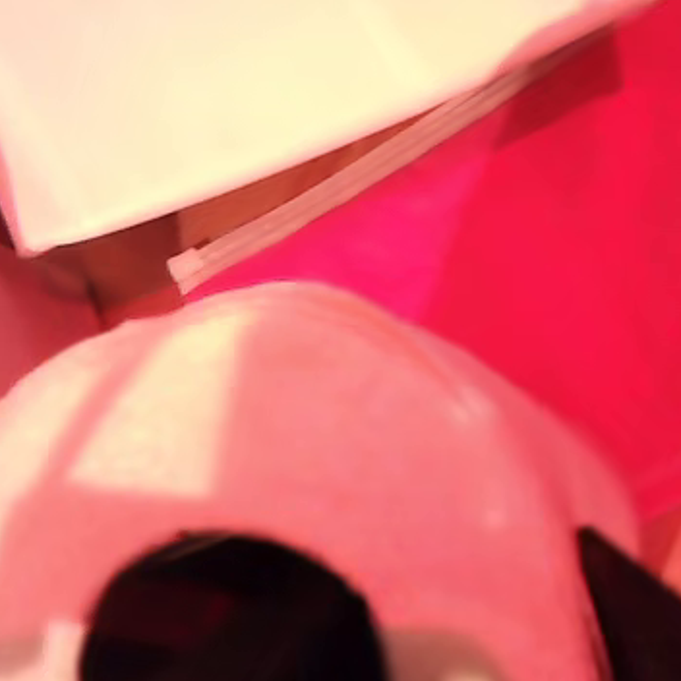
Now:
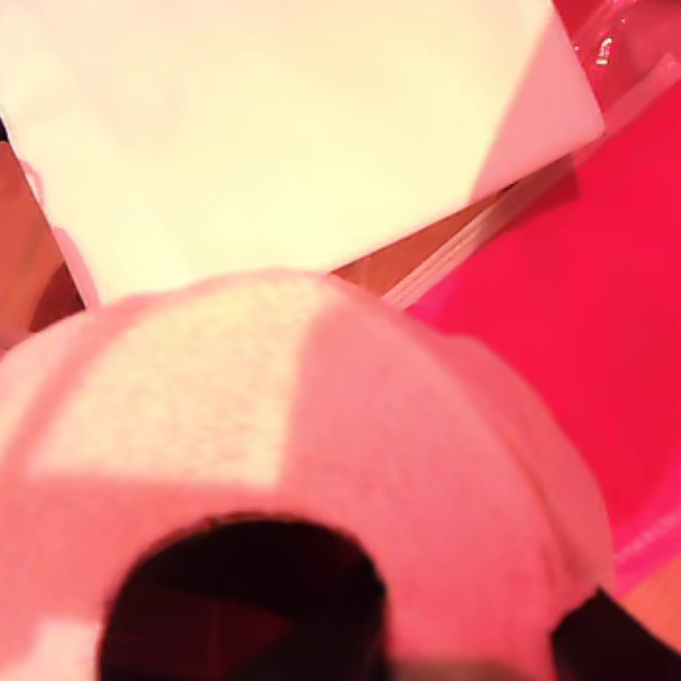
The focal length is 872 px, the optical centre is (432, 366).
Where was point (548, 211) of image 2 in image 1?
[581, 108]
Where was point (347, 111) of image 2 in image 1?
out of view
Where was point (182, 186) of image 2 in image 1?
[122, 38]
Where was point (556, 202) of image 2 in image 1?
[592, 96]
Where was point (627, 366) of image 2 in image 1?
[672, 301]
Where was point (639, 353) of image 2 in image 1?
out of view
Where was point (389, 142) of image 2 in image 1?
out of view
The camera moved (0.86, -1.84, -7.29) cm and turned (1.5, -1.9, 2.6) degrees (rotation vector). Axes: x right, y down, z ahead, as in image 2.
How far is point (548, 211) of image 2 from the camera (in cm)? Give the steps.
In image 1: (581, 108)
Lens distortion: small
With the camera's turn undone = (581, 108) rotated by (-1.5, 1.9, -2.6) degrees = (598, 124)
Parallax in y = 124 - 211 = -87 px
Pixels from centre = 124 - 366 = -242 px
Depth = (focal length * move down - pixels from centre * move ahead) / parallax = (872 * (-1.84) - (-242) * (-7.29)) / (-87) = (-1604.48 - 1764.18) / (-87) = -3368.66 / (-87) = 38.7 cm
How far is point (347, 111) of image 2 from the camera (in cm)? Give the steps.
In image 1: out of view, so can't triangulate
Depth ~ 34.5 cm
